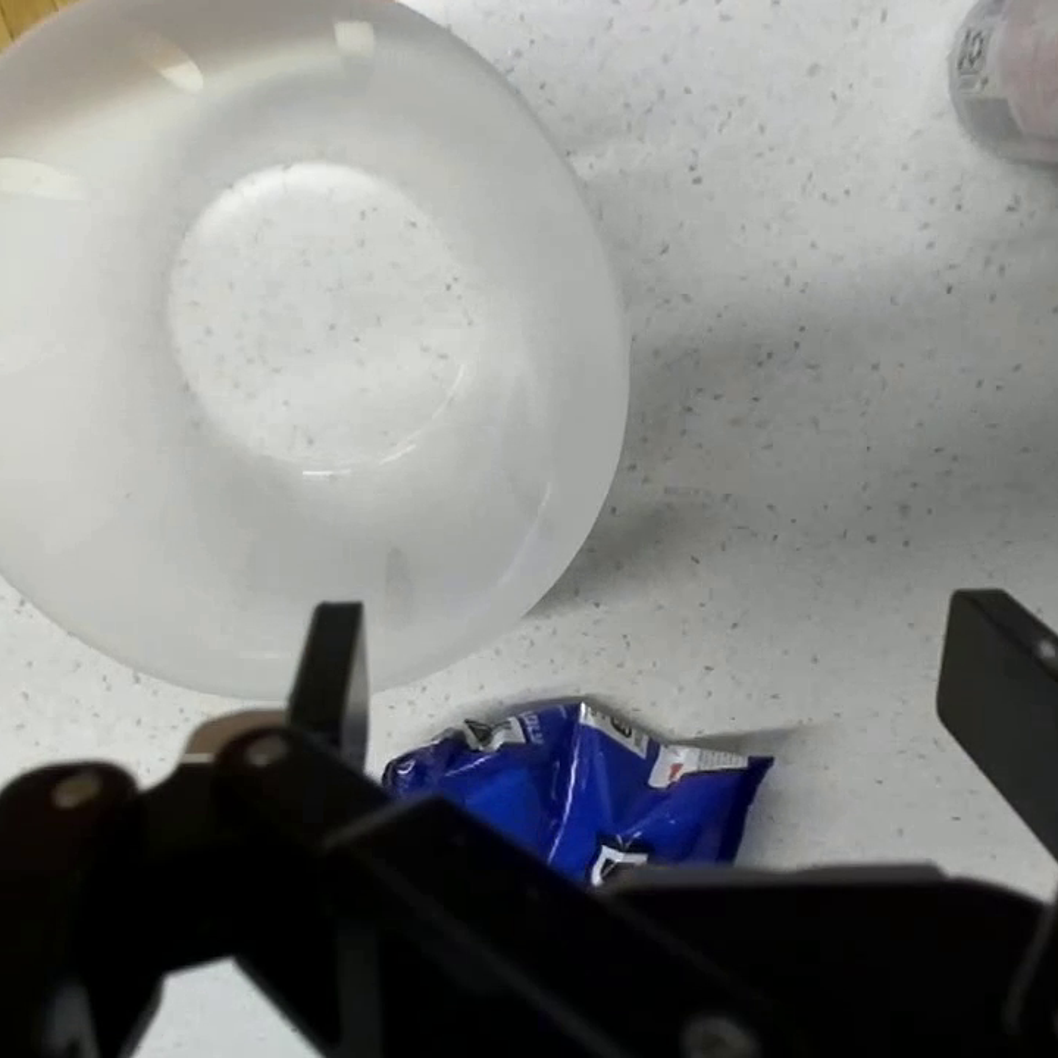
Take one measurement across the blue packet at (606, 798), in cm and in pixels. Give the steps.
Actual span ≈ 12.1 cm
Opposite edges: (426, 743), (739, 839)
Apparent span = √((739 − 426)² + (839 − 743)²) = 327 px
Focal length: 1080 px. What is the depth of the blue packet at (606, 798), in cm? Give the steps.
Depth = focal length × actual span / apparent span = 1080 × 12.1 / 327 = 40.0 cm
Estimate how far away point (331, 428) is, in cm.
38.2
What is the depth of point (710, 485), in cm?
38.2
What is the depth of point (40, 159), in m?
0.308
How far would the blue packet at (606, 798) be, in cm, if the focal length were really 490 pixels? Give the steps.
Depth = focal length × actual span / apparent span = 490 × 12.1 / 327 = 18.1 cm
